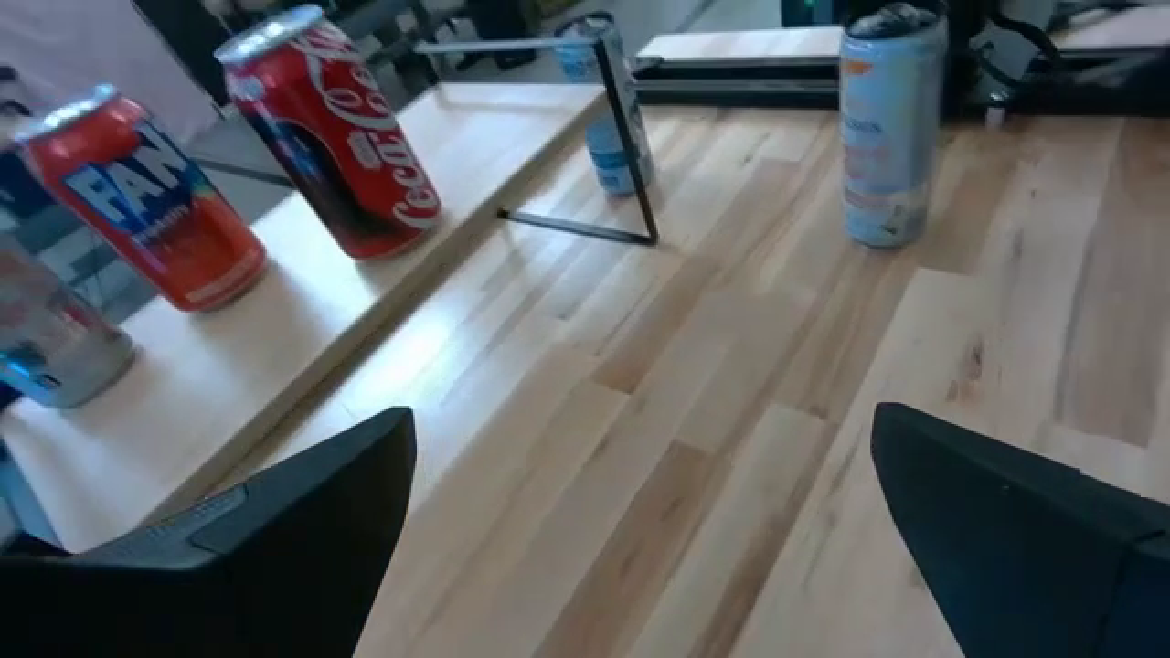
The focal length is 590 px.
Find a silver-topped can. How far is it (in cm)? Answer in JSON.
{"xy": [607, 148], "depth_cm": 55.1}
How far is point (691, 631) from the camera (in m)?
0.299
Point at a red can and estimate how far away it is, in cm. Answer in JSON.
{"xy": [116, 170], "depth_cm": 29.9}
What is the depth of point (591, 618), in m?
0.318
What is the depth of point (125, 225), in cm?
31.6
